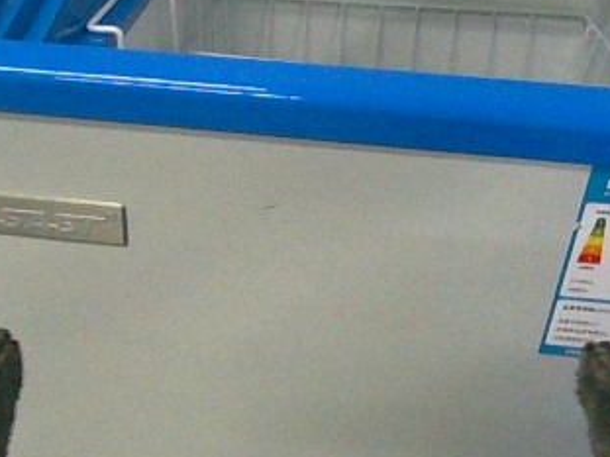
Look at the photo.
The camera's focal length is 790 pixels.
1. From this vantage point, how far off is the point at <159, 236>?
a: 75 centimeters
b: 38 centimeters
b
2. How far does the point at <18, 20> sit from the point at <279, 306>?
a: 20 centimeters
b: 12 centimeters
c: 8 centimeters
a
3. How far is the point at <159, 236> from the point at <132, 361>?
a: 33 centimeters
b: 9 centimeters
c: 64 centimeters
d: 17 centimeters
b
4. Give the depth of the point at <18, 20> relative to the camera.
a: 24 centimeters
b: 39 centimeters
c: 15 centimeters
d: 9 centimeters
b
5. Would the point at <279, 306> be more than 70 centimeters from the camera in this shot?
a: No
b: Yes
a
